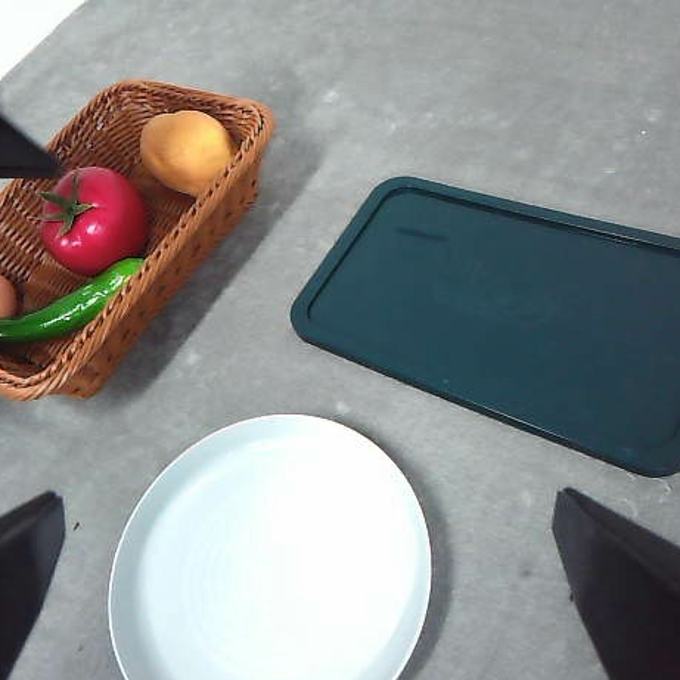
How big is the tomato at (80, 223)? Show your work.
True span ≈ 8.0 cm
Opposite edges: (43, 240), (141, 197)
Apparent span = √((141 − 43)² + (240 − 197)²) = 107 px
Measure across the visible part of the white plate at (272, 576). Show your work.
True span ≈ 18.2 cm
Opposite edges: (114, 561), (429, 561)
Apparent span = 429 − 114 = 315 px
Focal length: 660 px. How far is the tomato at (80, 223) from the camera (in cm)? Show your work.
Distance from the camera = focal length × true span / apparent span = 660 × 8.0 / 107 = 49.3 cm
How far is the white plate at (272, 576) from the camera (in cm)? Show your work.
Distance from the camera = focal length × true span / apparent span = 660 × 18.2 / 315 = 38.1 cm
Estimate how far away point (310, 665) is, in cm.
34.8
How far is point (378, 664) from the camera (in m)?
0.336
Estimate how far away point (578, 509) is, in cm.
11.2
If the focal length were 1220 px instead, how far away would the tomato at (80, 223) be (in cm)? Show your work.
Distance from the camera = focal length × true span / apparent span = 1220 × 8.0 / 107 = 91.2 cm
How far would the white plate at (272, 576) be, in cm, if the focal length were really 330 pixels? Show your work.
Distance from the camera = focal length × true span / apparent span = 330 × 18.2 / 315 = 19.1 cm
